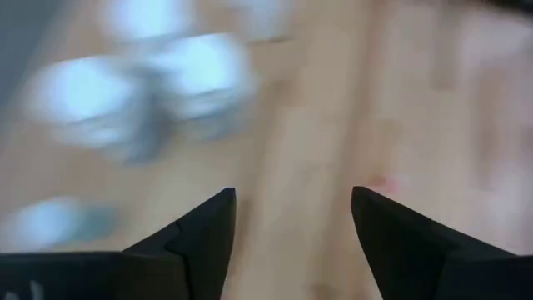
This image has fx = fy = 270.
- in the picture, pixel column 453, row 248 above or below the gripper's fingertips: below
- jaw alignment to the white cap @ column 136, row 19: 8.7 inches left / 4.3 inches up
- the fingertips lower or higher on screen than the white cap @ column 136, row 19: lower
